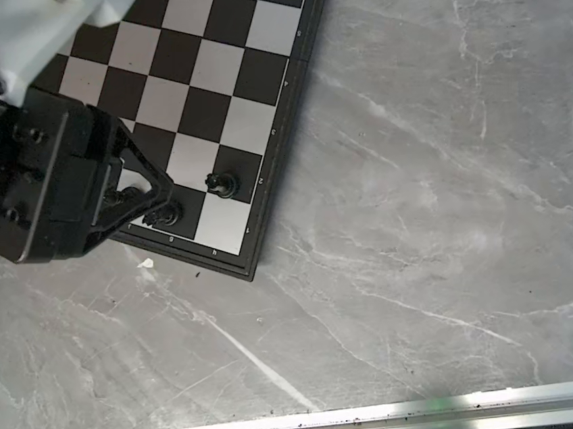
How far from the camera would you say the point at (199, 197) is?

Approximately 14 inches.

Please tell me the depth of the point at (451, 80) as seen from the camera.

It's 13 inches away.

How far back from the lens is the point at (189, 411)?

It's roughly 14 inches from the lens.

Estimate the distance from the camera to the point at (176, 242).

The camera is 14 inches from the point at (176, 242).

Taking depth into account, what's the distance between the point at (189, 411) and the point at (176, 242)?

approx 5 inches

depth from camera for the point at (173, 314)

The depth is 15 inches.

